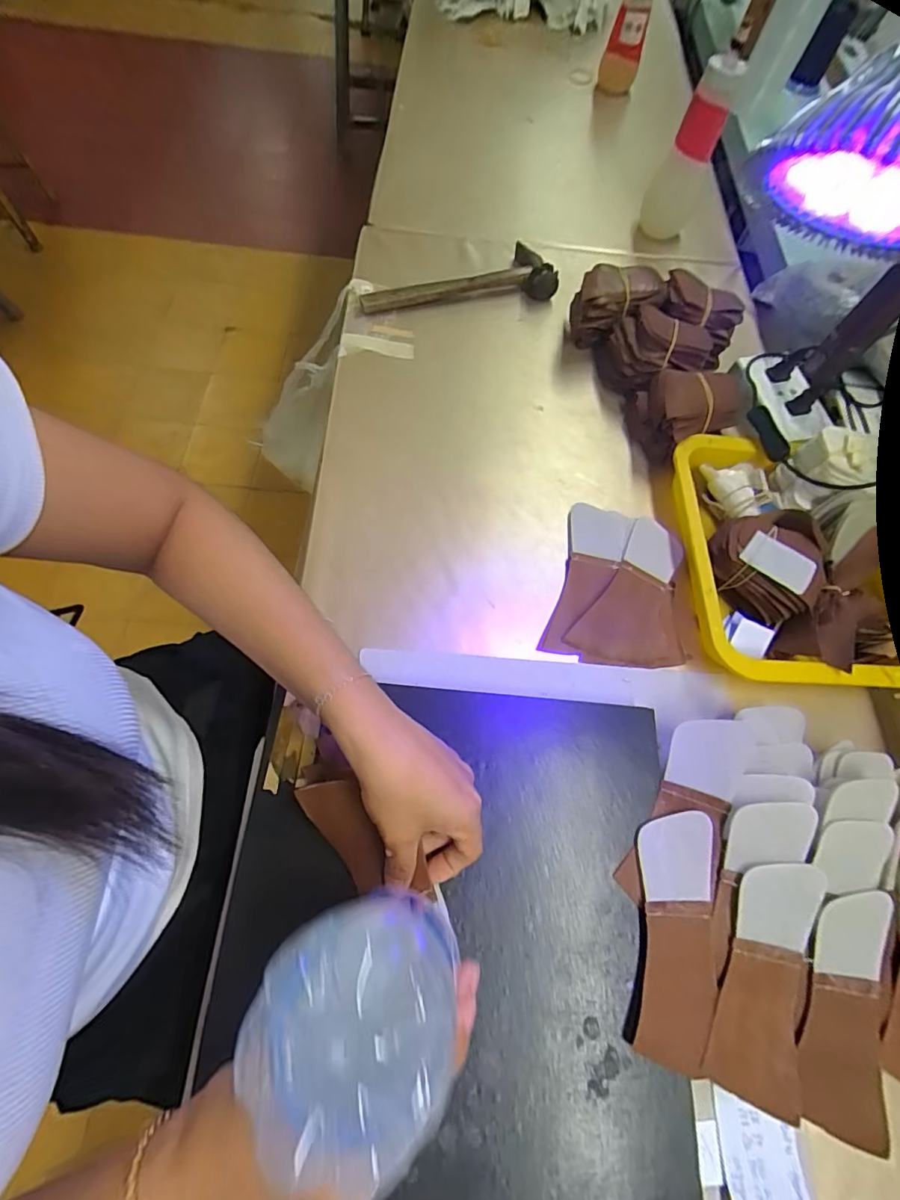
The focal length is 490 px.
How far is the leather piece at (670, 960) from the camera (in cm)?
33.2
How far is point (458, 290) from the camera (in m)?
0.595
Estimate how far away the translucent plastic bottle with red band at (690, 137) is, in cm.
62.9
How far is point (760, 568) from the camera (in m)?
0.415
